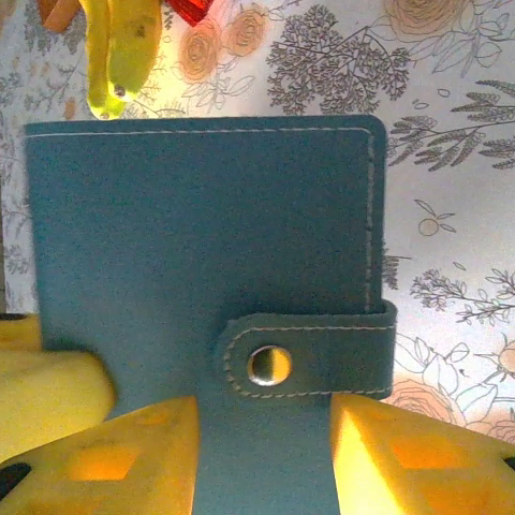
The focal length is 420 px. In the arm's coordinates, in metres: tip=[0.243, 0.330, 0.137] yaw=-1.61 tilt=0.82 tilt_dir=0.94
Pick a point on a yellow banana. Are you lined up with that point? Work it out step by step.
Yellow banana: at (135, 18)
Spot straight below the gripper: (268, 414)
Offset right in the picture ≈ -0.172 m
Offset up in the picture ≈ 0.184 m
Picture right, in the arm's axes = (cos(yaw), sin(yaw)) = (cos(-1.61), sin(-1.61)) = (-0.039, -0.999)
Picture up, in the arm's axes = (-sin(yaw), cos(yaw)) = (0.999, -0.039)
Move = offset right · picture right + offset up · picture up = -0.172 · (-0.039, -0.999) + 0.184 · (0.999, -0.039) = (0.191, 0.165) m
Target = tip + move = (0.243, 0.330) + (0.191, 0.165) = (0.434, 0.495) m
Length of the move = √(0.191² + 0.165²) = 0.252 m
Lined up (within 0.02 m)? 0.252 ≥ 0.02, so no
